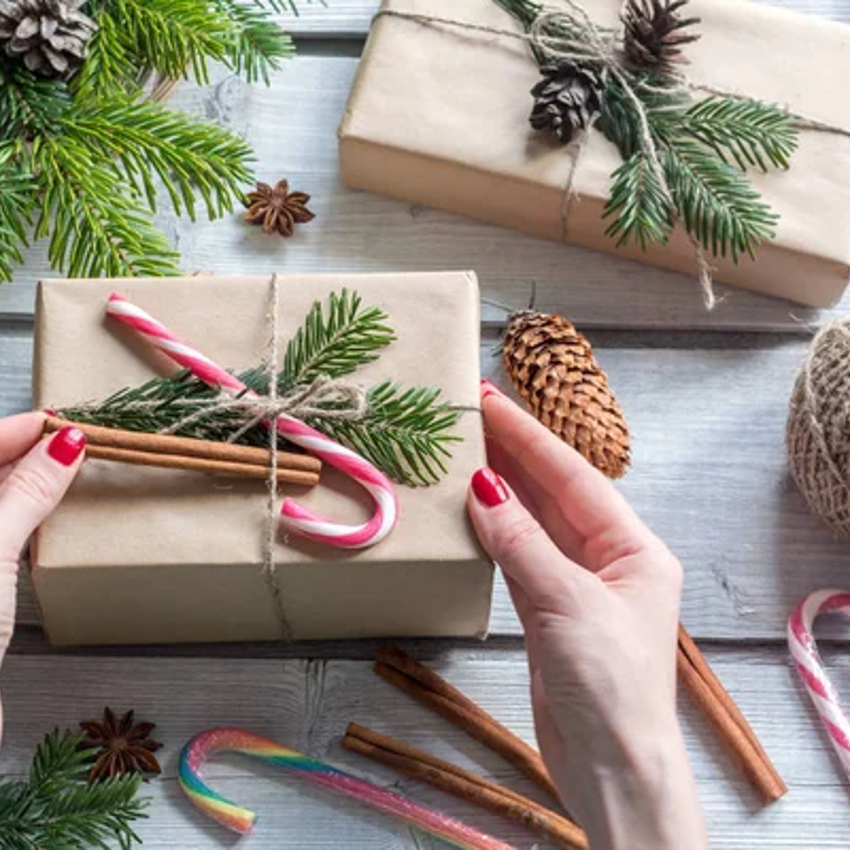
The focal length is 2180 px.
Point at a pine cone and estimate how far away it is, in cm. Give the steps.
Position in the image: (566, 387)
Endpoints: (517, 313), (623, 474)
Size in pixels = √((623 - 517)² + (474 - 313)²) = 193 px
Physical size ≈ 8.8 cm
Distance = focal length × physical size / size in pixels = 2180 × 8.8 / 193 = 99.4 cm
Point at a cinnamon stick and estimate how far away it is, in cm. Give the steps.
Position in the image: (188, 447)
Endpoints: (45, 426), (321, 466)
Size in pixels = √((321 - 45)² + (466 - 426)²) = 279 px
Physical size ≈ 11.7 cm
Distance = focal length × physical size / size in pixels = 2180 × 11.7 / 279 = 91.4 cm
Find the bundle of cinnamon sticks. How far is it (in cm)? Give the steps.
Position in the image: (194, 455)
Endpoints: (47, 432), (319, 472)
Size in pixels = √((319 - 47)² + (472 - 432)²) = 275 px
Physical size ≈ 11.5 cm
Distance = focal length × physical size / size in pixels = 2180 × 11.5 / 275 = 91.2 cm
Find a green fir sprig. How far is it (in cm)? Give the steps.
Position in the image: (309, 358)
Endpoints: (62, 409), (462, 409)
Size in pixels = 462 - 62 = 400 px
Physical size ≈ 16.9 cm
Distance = focal length × physical size / size in pixels = 2180 × 16.9 / 400 = 92.1 cm
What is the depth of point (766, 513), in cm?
102.1
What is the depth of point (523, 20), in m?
1.046
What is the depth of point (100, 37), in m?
0.995
